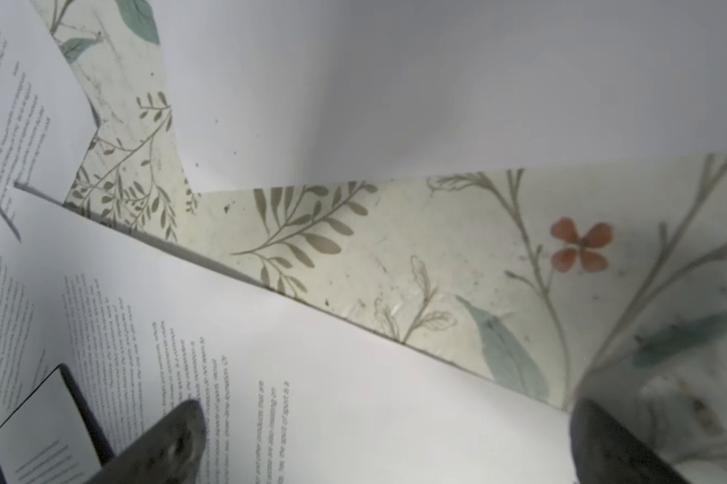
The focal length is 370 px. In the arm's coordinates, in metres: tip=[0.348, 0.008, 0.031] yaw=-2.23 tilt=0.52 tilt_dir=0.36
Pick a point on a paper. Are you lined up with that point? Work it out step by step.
Paper: pixel (424, 33)
Where the gripper would land: (418, 371)
Offset right in the picture ≈ 0.002 m
Offset up in the picture ≈ 0.091 m
Picture right, in the arm's axes = (cos(yaw), sin(yaw)) = (cos(-2.23), sin(-2.23)) = (-0.612, -0.790)
Picture up, in the arm's axes = (-sin(yaw), cos(yaw)) = (0.790, -0.612)
Move = offset right · picture right + offset up · picture up = 0.002 · (-0.612, -0.790) + 0.091 · (0.790, -0.612) = (0.071, -0.057) m
Goal = tip + move = (0.348, 0.008) + (0.071, -0.057) = (0.419, -0.049) m
Length of the move = √(0.071² + (-0.057)²) = 0.091 m
Lined up (within 0.02 m)? 0.091 ≥ 0.02, so no
